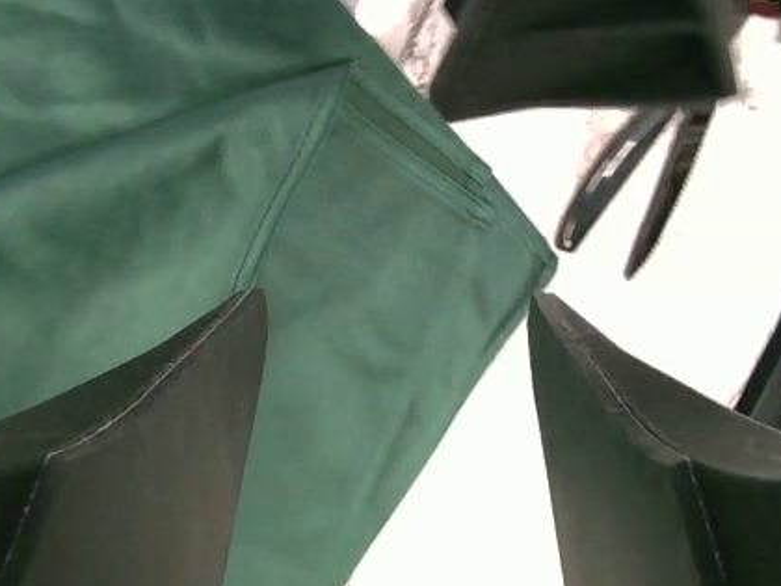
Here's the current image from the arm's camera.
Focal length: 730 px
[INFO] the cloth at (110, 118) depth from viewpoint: 205 millimetres
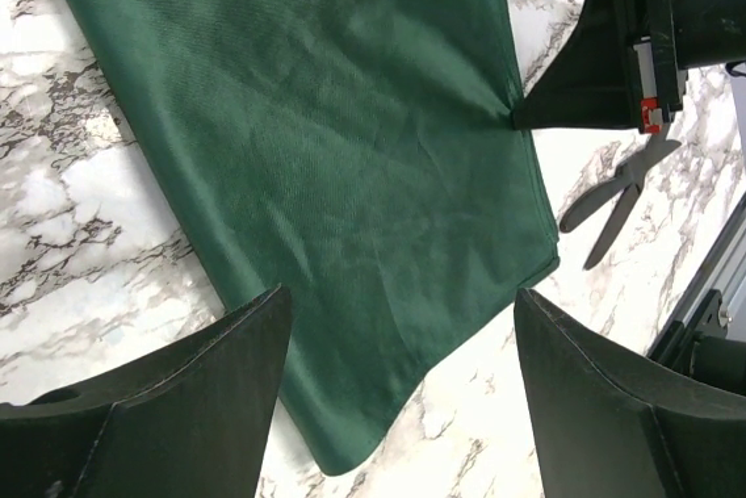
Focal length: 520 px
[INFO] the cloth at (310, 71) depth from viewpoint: 251 millimetres
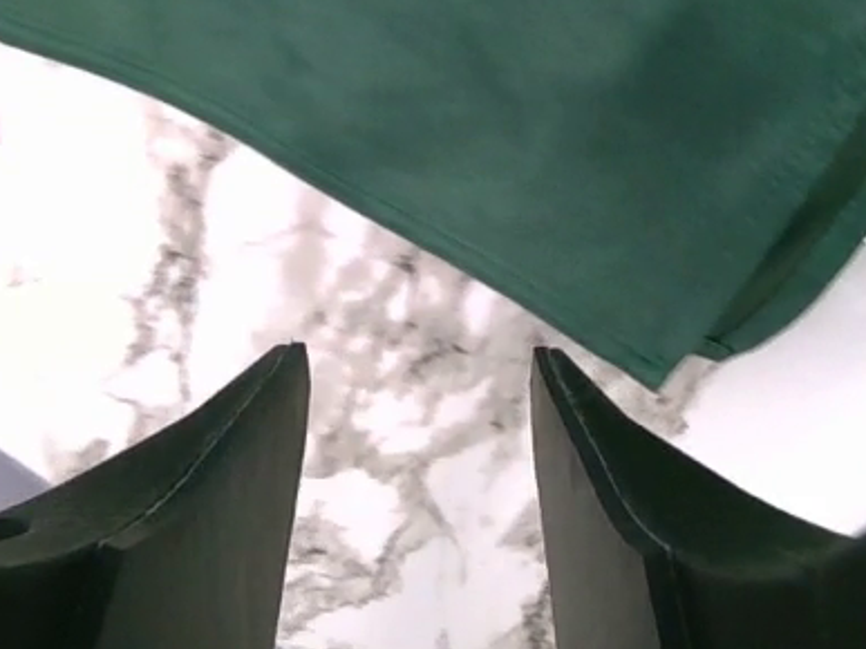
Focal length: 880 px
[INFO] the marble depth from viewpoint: 291 millimetres
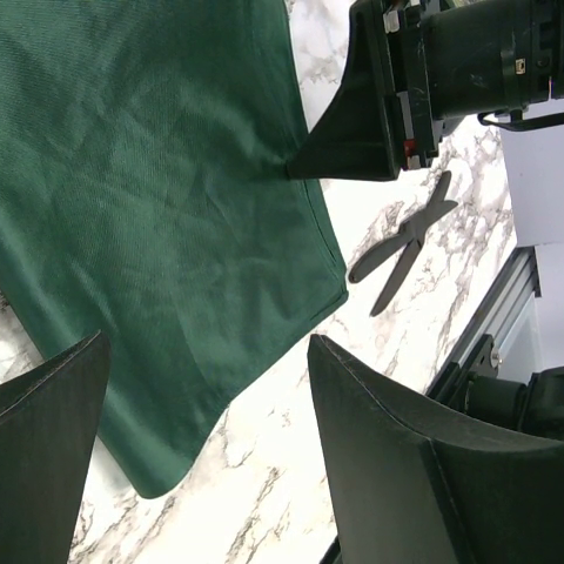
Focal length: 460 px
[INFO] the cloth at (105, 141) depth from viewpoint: 243 millimetres
